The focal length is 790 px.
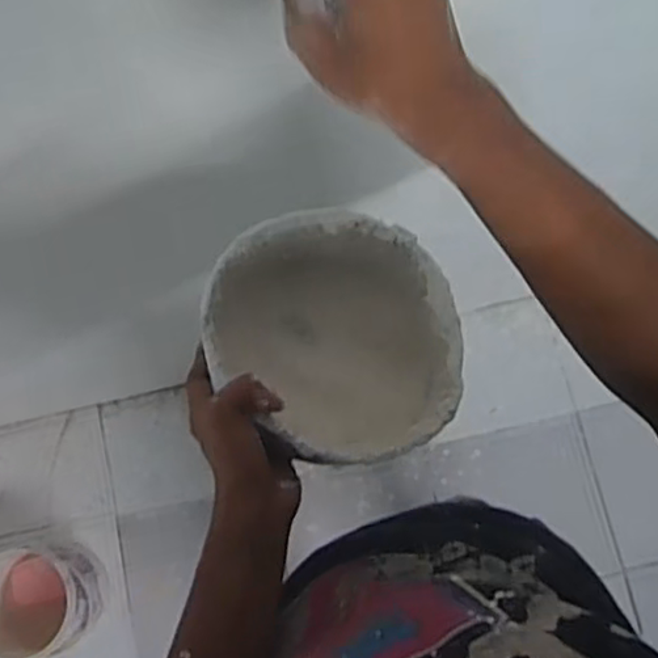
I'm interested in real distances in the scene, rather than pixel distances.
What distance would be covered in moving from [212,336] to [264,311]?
9.0cm

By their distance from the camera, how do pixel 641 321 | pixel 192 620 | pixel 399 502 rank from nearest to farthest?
pixel 641 321 < pixel 192 620 < pixel 399 502

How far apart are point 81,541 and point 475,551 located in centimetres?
107.9

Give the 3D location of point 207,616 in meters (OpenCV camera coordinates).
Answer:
(-0.076, 0.181, 0.492)

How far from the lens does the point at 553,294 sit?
42.2 centimetres

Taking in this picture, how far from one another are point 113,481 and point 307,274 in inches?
38.13

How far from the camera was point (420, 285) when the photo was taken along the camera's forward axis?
0.598 metres

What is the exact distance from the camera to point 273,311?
62.3cm

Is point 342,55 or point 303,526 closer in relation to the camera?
point 342,55

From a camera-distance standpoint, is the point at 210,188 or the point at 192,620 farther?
the point at 210,188

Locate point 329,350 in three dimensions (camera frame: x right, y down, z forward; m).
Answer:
(0.001, 0.017, 0.631)

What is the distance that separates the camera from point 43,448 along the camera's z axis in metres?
1.451

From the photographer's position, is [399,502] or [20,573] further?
[399,502]

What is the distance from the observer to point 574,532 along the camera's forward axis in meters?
1.290

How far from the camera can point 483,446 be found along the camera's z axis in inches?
55.79

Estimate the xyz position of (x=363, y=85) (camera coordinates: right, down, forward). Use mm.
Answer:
(16, -109, 354)

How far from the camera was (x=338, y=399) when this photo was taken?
632 mm

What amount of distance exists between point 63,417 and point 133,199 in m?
0.434

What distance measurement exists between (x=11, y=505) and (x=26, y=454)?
0.319ft

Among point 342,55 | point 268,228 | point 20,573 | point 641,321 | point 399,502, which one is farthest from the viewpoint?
point 399,502

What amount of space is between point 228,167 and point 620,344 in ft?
3.386

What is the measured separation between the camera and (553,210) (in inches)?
15.02

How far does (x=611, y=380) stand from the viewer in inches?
17.48
